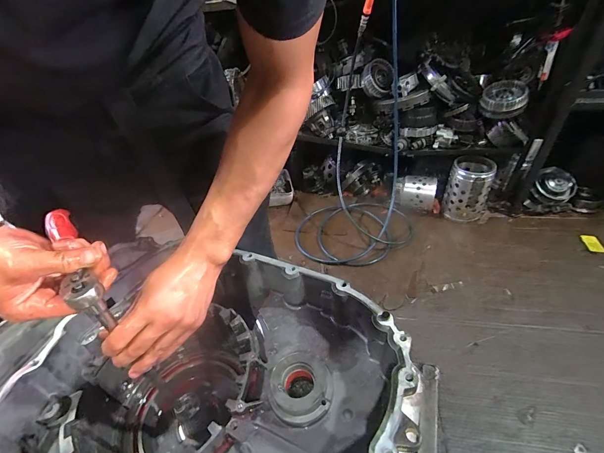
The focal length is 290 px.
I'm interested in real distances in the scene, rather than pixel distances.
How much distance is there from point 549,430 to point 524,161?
135.9 centimetres

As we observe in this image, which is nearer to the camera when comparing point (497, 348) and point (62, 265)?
point (62, 265)

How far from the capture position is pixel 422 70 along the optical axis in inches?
52.89

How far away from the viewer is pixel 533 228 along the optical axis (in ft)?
4.630

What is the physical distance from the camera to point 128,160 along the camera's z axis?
41.7 centimetres

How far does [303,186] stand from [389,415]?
4.801 feet

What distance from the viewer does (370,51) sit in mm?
1429

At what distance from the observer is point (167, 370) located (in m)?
0.553

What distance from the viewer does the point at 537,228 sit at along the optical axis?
143.2cm

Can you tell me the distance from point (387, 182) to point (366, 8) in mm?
805

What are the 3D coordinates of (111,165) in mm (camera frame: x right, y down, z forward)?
(-269, -86, 415)

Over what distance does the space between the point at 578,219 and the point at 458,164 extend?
719 millimetres

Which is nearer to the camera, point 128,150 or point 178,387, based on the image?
point 128,150

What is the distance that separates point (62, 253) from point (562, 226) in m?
1.878

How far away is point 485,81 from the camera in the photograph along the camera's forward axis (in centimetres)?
154.0

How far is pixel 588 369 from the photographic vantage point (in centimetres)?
90.1

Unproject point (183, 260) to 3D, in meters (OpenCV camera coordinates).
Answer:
(-0.139, 0.040, 0.345)

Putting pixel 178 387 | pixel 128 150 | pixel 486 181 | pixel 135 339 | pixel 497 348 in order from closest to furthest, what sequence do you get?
pixel 135 339 → pixel 128 150 → pixel 178 387 → pixel 497 348 → pixel 486 181

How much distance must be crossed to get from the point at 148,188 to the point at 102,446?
1.289 ft

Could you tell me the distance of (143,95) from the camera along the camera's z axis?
386 mm

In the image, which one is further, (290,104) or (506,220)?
(506,220)

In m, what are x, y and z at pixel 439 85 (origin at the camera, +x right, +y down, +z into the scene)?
(0.606, -0.621, 1.295)

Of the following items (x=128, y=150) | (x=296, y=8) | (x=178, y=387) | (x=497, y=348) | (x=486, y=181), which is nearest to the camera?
(x=296, y=8)
